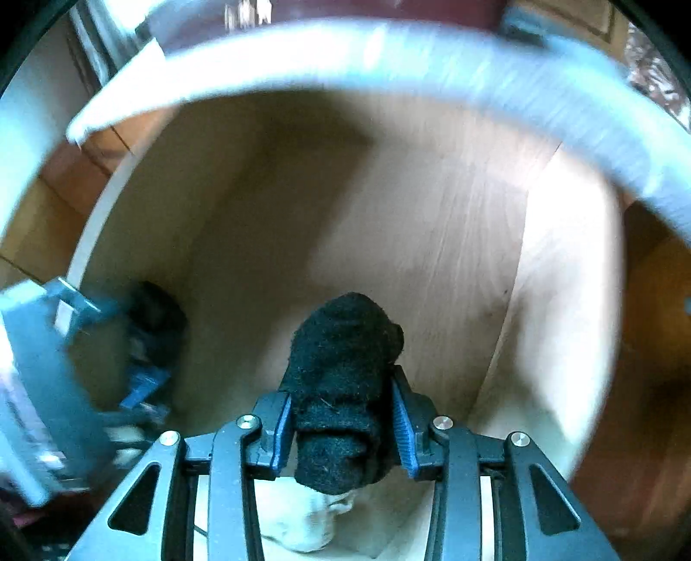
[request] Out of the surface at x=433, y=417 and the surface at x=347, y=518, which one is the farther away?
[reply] The surface at x=347, y=518.
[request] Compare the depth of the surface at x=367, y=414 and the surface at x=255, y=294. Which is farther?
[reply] The surface at x=255, y=294.
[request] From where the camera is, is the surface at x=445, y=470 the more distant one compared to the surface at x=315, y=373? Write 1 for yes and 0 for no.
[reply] 0
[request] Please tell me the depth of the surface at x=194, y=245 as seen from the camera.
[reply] 245 mm.
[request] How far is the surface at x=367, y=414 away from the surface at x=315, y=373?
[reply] 25 mm.
